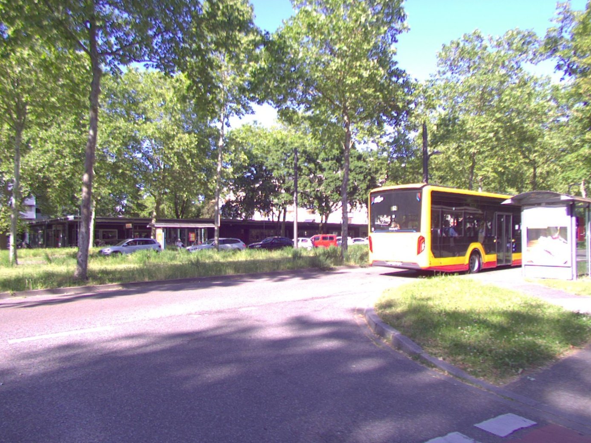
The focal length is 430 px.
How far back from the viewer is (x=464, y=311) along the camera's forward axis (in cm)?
765

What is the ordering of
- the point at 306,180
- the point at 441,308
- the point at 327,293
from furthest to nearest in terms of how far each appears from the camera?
the point at 306,180, the point at 327,293, the point at 441,308

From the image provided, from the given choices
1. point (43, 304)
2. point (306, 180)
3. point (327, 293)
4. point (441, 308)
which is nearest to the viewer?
point (441, 308)

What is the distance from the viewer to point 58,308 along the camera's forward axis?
9.14 m

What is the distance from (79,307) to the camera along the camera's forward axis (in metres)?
9.32

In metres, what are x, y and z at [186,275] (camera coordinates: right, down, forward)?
(-3.97, 1.90, 15.36)

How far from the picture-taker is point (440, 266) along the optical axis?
15.0 metres

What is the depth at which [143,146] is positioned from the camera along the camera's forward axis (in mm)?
41682

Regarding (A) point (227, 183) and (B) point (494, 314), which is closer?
(B) point (494, 314)

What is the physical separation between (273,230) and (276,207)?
1546 cm

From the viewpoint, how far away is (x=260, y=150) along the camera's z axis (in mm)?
54275

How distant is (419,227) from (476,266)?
12.9ft

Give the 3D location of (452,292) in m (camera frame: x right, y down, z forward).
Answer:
(3.61, 1.60, 10.02)

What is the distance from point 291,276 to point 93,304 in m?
8.37

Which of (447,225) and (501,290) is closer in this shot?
(501,290)

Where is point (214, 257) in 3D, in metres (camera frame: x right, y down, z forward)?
(-5.27, 2.22, 27.38)

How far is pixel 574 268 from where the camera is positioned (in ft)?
43.9

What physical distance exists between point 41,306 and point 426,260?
37.2 feet

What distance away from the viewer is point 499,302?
8814mm

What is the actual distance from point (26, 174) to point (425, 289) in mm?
37761

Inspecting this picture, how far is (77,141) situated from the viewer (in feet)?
116

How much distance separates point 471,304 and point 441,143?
21.6m
